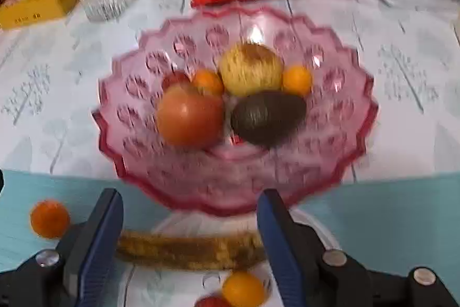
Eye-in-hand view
- I need the width of the dark avocado near x=265, y=118.
- Looks like 6.5 centimetres.
- Can you tell how far the dark avocado near x=265, y=118 is from the camera?
- It's roughly 29.4 centimetres from the lens.
- Can you tell how far the small orange near x=50, y=215 is from the camera?
- Maybe 27.6 centimetres.
- i need the depth for the yellow box near x=50, y=0
- 57.5 centimetres.
